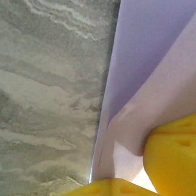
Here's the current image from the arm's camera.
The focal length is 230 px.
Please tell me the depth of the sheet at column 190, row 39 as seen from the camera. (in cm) Around 7.9 cm.
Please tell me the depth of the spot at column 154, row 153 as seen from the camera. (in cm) Around 8.3 cm.
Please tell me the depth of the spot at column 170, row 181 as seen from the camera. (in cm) Around 7.7 cm.
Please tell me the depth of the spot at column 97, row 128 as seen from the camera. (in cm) Around 7.6 cm.
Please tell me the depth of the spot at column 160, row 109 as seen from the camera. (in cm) Around 8.6 cm.
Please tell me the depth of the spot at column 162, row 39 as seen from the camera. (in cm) Around 7.3 cm.
